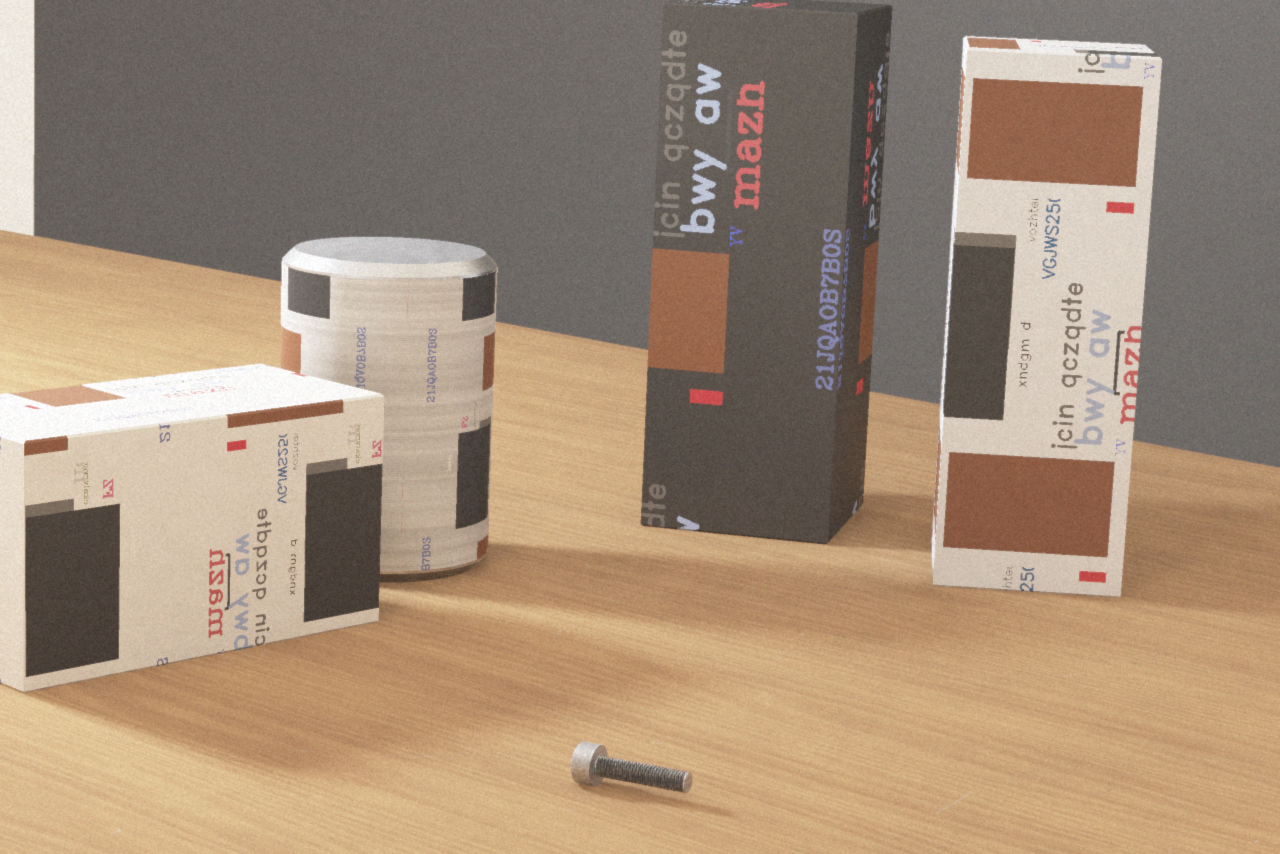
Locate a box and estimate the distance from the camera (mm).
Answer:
[183,519], 882 mm

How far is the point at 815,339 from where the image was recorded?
106.5 centimetres

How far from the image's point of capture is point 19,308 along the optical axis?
4.998ft

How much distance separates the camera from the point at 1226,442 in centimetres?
155.4

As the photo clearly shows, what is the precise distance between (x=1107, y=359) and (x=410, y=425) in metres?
0.240

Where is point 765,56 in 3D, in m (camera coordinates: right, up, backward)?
(0.045, 0.134, -1.051)

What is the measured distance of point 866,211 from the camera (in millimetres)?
1094

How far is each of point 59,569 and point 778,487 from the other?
31.7 centimetres

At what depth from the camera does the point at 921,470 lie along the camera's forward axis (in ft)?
3.995

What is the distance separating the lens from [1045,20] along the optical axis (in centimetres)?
159.5

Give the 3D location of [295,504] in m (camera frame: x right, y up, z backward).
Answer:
(-0.108, -0.024, -0.912)

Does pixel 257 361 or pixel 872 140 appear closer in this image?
pixel 872 140

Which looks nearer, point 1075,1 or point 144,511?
point 144,511

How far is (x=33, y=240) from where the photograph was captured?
177.2 cm

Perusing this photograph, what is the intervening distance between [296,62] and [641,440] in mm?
807

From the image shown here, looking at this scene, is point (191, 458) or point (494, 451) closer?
point (191, 458)

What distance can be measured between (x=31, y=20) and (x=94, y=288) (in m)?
4.567

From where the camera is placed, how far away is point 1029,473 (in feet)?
3.323
